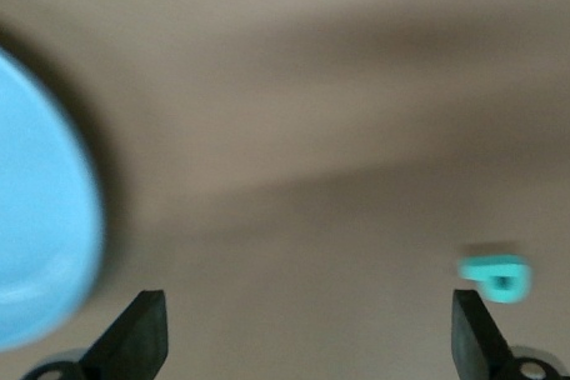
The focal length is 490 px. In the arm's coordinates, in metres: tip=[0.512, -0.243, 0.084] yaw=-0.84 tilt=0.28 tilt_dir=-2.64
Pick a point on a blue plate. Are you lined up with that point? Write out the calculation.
Blue plate: pixel (19, 203)
Going straight down, the gripper lands at: (332, 175)
Gap right in the picture: about -0.166 m
Gap up in the picture: about -0.013 m
Picture right, in the arm's axes = (cos(yaw), sin(yaw)) = (cos(-0.84), sin(-0.84)) = (0.667, -0.745)
Picture up, in the arm's axes = (-sin(yaw), cos(yaw)) = (0.745, 0.667)
Move = gap right * picture right + gap up * picture up = -0.166 * (0.667, -0.745) + (-0.013) * (0.745, 0.667) = (-0.120, 0.115) m
Goal = tip + move = (0.512, -0.243) + (-0.120, 0.115) = (0.392, -0.128) m
Distance to move = sqrt((-0.120)^2 + 0.115^2) = 0.166 m
Lined up (within 0.02 m)? 0.166 >= 0.02, so no
